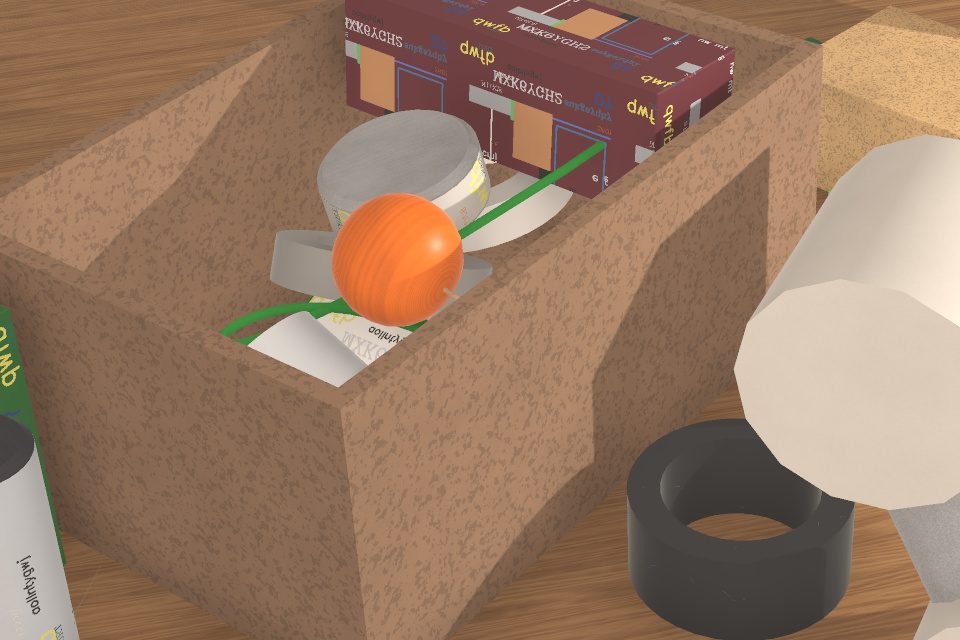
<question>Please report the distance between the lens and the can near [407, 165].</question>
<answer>1.031 m.</answer>
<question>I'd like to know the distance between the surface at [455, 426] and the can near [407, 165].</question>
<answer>0.175 m.</answer>
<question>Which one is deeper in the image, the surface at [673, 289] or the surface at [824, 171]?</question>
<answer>The surface at [824, 171].</answer>
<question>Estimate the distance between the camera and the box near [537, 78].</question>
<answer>1.052 m.</answer>
